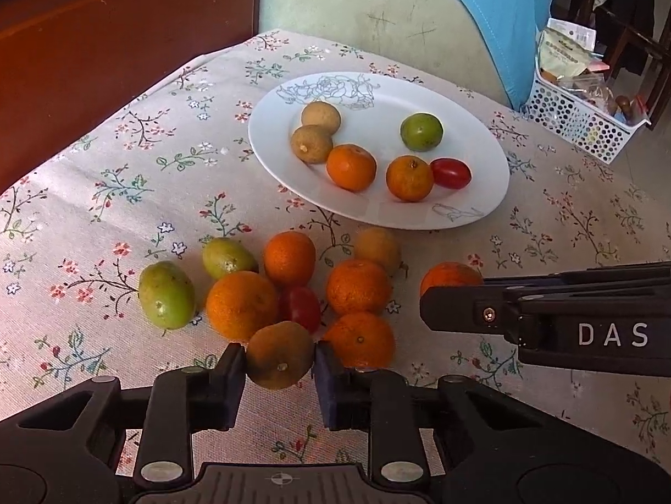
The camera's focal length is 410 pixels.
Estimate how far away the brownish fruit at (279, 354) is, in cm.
15.1
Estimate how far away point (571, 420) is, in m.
0.168
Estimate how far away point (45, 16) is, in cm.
22.1
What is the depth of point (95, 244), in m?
0.228
